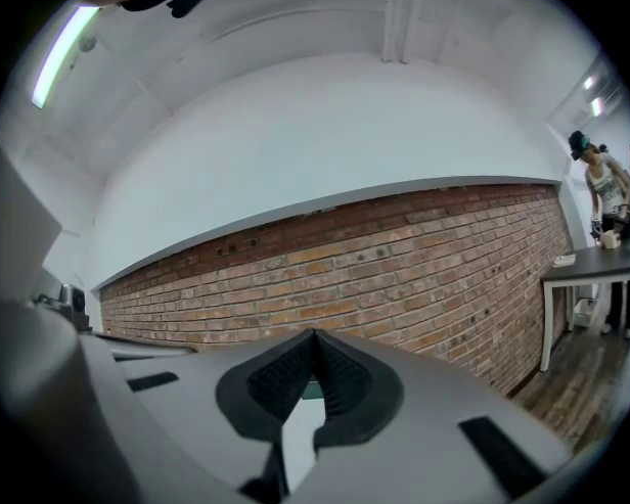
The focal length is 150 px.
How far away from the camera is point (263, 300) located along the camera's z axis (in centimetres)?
63.9

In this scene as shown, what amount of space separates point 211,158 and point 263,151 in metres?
0.339

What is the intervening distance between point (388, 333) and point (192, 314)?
96.0cm

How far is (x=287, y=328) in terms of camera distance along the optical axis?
60.3 centimetres

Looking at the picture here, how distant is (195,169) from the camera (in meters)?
0.693

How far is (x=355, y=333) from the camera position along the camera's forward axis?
0.568 metres

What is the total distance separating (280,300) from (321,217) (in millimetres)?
404

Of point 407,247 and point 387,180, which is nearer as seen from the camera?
point 387,180

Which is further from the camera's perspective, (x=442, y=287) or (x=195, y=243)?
(x=195, y=243)

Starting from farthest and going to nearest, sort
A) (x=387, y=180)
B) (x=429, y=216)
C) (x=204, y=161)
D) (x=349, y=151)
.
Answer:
(x=204, y=161)
(x=429, y=216)
(x=349, y=151)
(x=387, y=180)

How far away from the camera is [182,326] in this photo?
66.0 cm

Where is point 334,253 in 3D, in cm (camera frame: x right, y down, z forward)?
(8.4, 0.4, 64.4)

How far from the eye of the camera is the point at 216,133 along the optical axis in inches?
29.25

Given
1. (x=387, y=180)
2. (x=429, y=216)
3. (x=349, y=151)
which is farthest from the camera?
(x=429, y=216)

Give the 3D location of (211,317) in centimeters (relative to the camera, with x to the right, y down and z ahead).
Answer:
(-51.8, 32.5, 65.1)

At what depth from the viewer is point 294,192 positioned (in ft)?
1.851

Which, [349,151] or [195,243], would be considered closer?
[349,151]

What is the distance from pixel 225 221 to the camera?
58.1cm

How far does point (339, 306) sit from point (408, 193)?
2.025 feet

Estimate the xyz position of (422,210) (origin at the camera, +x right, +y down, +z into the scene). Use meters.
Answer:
(0.511, -0.200, 0.635)

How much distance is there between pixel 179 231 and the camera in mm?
614

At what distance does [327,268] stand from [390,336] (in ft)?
1.272

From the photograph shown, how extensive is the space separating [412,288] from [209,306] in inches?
37.50
